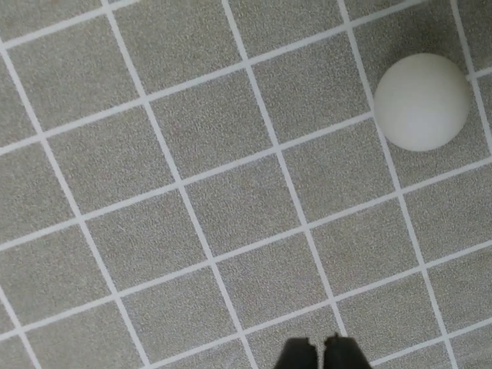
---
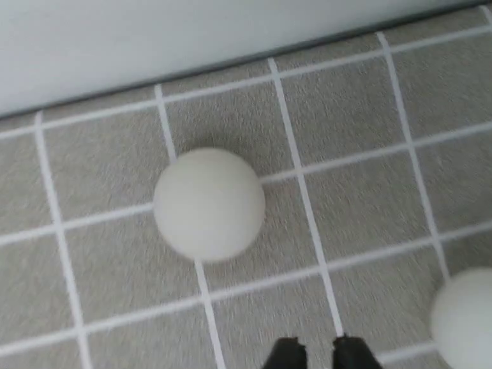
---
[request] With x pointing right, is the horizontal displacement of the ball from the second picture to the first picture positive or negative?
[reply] positive
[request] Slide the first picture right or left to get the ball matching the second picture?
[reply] left
